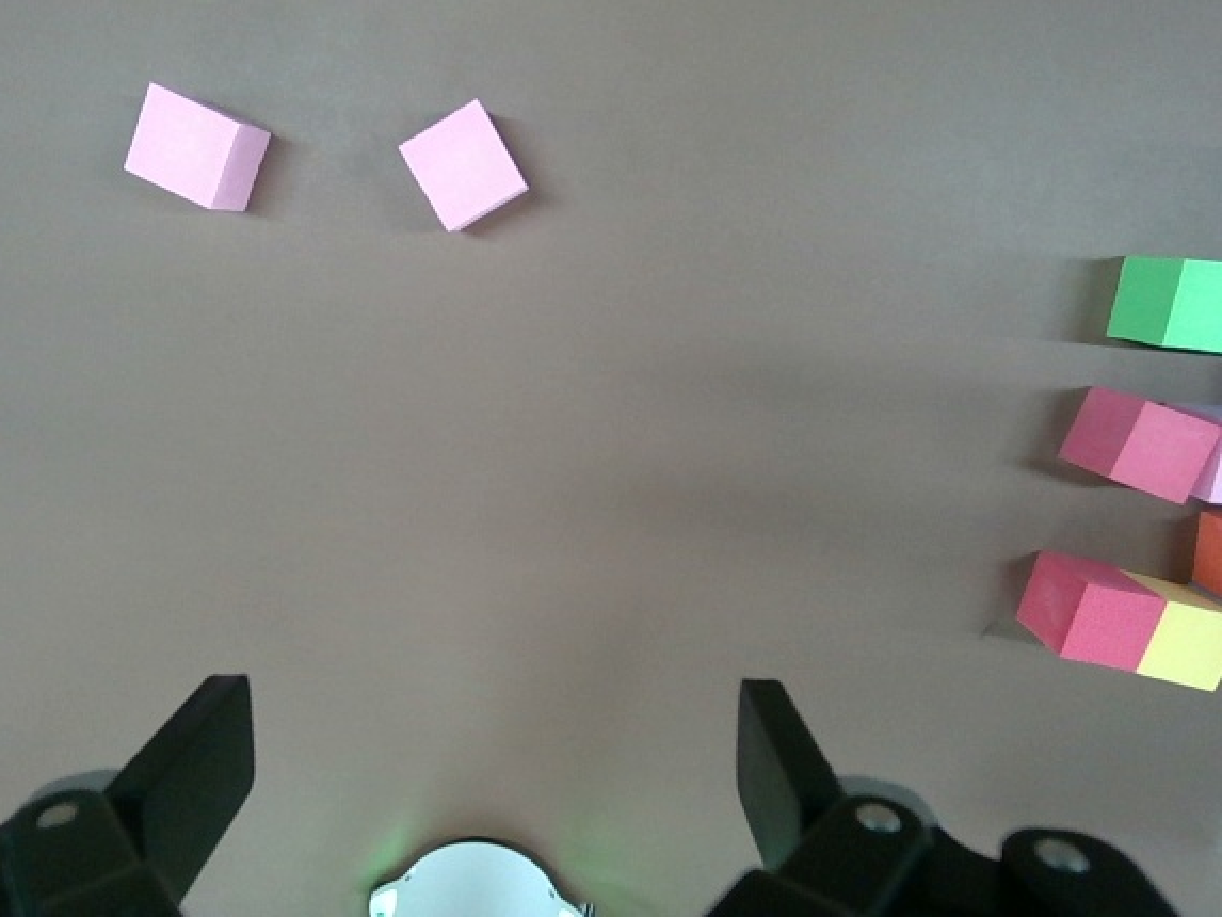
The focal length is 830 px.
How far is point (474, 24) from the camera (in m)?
0.575
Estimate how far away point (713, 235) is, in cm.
60.1
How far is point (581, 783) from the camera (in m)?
0.702
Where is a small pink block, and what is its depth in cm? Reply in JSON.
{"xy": [1139, 442], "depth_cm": 56.5}
